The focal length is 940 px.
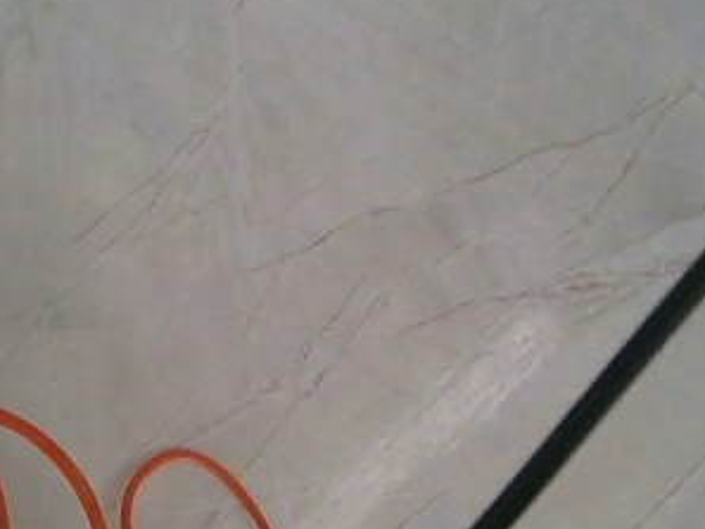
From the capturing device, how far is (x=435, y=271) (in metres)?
0.19

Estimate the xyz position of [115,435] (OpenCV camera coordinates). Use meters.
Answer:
(-0.043, 0.031, 0.163)

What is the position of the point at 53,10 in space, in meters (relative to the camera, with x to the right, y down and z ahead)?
(-0.052, -0.044, 0.159)

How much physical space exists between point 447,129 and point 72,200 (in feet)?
0.24

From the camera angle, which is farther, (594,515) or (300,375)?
(594,515)

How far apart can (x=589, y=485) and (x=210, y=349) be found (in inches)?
3.46

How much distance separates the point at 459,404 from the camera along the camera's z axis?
18.9cm

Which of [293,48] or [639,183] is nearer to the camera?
[293,48]

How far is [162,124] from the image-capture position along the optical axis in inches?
6.54

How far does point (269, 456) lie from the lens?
0.571ft

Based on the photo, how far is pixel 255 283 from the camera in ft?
0.57

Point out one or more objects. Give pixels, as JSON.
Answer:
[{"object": "black cable", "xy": [599, 402]}]

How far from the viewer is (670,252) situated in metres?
0.21

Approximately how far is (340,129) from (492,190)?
34 millimetres

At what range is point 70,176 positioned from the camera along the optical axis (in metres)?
0.16

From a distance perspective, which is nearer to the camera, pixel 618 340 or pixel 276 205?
pixel 276 205

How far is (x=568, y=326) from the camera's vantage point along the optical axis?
198 millimetres

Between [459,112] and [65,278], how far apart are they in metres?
0.08
